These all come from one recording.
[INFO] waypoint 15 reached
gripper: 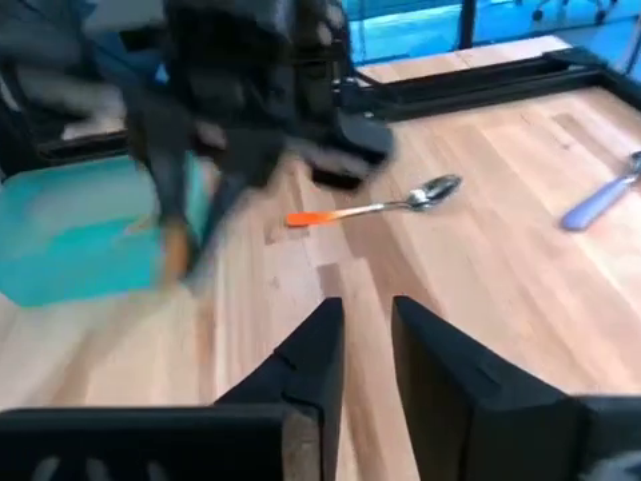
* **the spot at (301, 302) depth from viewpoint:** 0.353 m
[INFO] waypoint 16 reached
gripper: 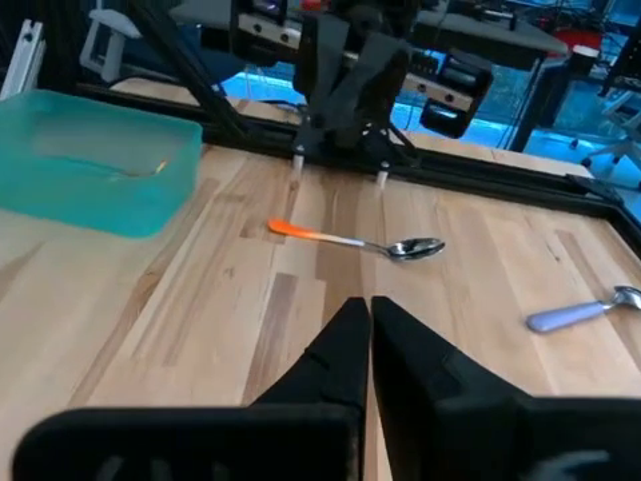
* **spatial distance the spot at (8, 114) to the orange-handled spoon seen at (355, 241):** 0.346 m
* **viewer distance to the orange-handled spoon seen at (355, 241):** 0.431 m
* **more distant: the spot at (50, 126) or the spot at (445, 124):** the spot at (50, 126)
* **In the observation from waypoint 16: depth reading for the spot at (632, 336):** 0.384 m
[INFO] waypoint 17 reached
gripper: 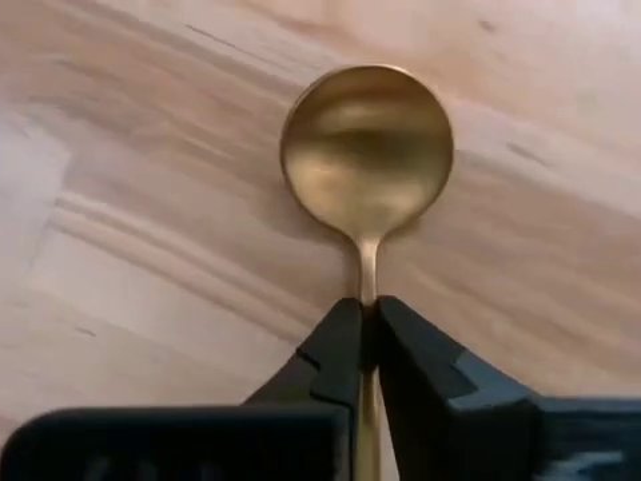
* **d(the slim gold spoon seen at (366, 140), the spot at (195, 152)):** 0.045 m
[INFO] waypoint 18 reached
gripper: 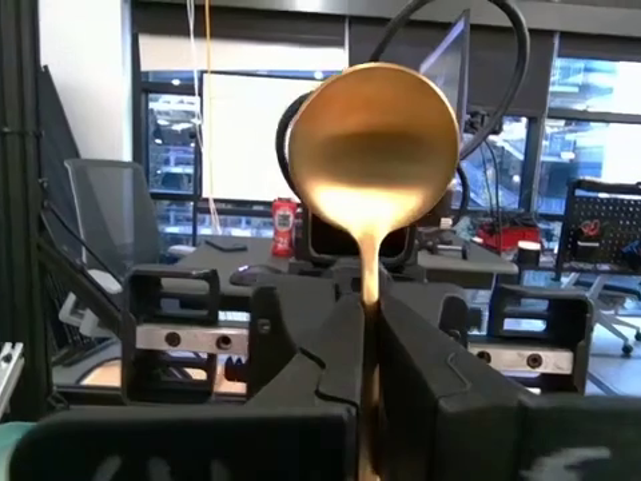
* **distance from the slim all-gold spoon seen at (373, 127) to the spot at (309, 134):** 0.016 m
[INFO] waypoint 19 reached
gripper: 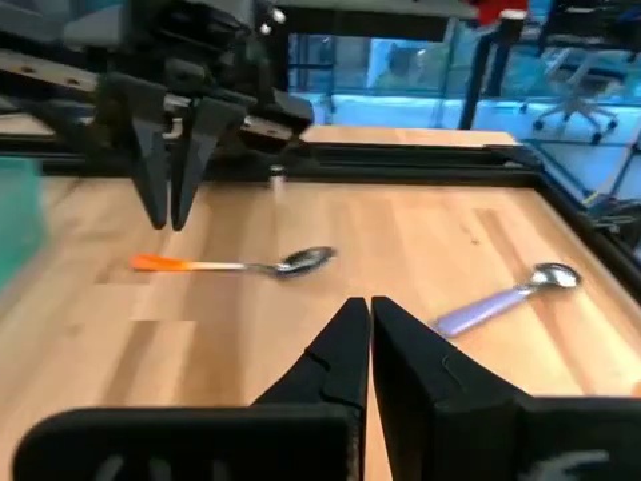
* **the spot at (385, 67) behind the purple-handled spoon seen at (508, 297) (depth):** 2.964 m
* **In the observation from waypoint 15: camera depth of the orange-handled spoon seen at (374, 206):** 0.428 m
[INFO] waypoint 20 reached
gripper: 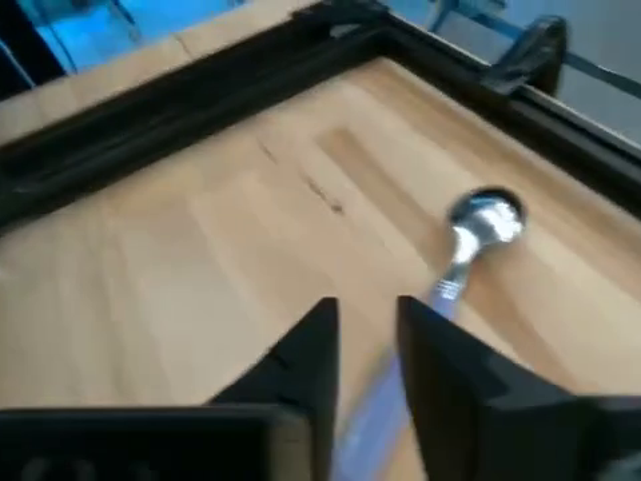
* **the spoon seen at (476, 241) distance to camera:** 0.199 m
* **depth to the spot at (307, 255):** 0.218 m
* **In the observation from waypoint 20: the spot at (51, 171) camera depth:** 0.285 m
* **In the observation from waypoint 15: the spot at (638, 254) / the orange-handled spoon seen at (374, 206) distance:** 0.227 m
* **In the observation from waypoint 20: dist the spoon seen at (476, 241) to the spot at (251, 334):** 0.111 m
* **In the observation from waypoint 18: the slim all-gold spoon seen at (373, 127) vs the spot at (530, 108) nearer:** the slim all-gold spoon seen at (373, 127)
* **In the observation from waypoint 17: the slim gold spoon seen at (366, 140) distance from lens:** 0.101 m
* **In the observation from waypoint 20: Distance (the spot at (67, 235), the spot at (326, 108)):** 0.178 m
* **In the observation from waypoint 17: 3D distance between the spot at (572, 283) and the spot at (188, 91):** 0.110 m
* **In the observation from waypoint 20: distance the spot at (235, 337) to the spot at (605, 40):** 2.106 m
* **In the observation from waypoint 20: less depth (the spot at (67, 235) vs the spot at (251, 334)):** the spot at (251, 334)
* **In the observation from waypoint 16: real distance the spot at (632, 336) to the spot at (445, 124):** 0.267 m
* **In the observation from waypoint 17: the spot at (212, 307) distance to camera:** 0.113 m
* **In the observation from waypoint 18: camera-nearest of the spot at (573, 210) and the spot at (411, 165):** the spot at (411, 165)
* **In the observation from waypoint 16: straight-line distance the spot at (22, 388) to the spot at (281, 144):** 0.382 m
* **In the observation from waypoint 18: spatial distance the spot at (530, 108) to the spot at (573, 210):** 1.727 m
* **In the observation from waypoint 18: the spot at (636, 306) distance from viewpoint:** 3.263 m
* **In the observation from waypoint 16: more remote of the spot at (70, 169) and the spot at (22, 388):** the spot at (70, 169)
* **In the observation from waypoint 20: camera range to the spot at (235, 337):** 0.197 m
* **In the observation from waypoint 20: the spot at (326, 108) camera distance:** 0.289 m
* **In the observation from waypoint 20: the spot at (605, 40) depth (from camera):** 1.712 m
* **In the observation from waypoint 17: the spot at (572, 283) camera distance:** 0.107 m
